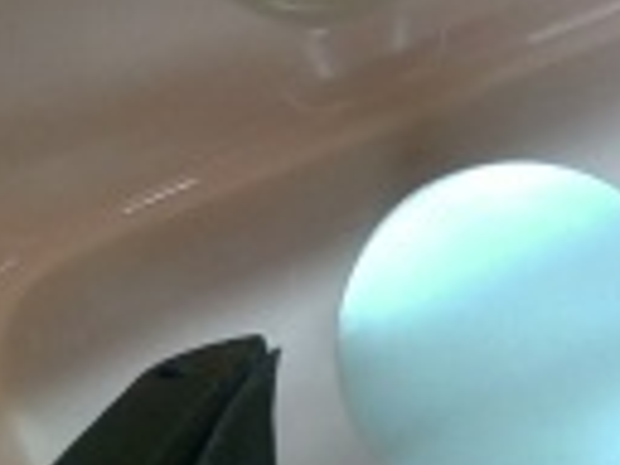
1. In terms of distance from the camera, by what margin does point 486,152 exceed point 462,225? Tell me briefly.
Around 5.2 cm, I think.
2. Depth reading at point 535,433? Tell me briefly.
Somewhere near 11.0 cm.
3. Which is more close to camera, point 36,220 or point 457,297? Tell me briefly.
Point 457,297, it seems.
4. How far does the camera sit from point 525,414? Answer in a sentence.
The camera is 11.0 cm from point 525,414.
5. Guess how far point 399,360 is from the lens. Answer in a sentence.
The depth is 11.2 cm.
